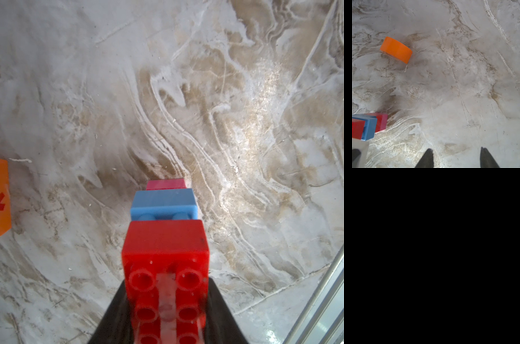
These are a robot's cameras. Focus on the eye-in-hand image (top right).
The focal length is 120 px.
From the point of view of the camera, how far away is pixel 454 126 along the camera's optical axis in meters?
0.261

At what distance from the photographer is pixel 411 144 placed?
275 mm

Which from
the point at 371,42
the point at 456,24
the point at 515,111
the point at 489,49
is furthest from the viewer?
the point at 371,42

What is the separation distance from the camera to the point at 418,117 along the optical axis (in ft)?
0.920

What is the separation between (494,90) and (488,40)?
114 mm

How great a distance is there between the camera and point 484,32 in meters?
0.277

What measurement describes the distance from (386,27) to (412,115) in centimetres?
21.7

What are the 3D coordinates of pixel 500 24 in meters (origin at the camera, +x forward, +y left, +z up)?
(0.272, -0.158, 0.136)

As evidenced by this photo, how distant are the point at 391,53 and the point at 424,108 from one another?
0.131 metres

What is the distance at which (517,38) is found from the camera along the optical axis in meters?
0.258

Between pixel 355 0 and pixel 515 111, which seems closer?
pixel 515 111

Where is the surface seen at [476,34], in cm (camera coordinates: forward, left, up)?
(28.0, -10.0, 11.2)

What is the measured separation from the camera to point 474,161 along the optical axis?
24.2 cm

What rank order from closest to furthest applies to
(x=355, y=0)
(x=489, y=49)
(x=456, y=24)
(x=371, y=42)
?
(x=489, y=49)
(x=456, y=24)
(x=371, y=42)
(x=355, y=0)

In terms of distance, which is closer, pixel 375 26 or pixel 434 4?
pixel 434 4

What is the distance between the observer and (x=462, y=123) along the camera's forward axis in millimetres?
258

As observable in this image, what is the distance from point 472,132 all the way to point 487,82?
0.111 meters

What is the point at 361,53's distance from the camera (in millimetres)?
333

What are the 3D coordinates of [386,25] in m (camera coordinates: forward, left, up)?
(0.332, 0.120, 0.137)

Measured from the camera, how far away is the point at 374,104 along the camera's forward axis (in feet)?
1.005

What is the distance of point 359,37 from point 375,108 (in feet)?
0.569

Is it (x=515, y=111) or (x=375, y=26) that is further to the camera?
(x=375, y=26)

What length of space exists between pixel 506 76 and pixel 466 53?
0.349ft
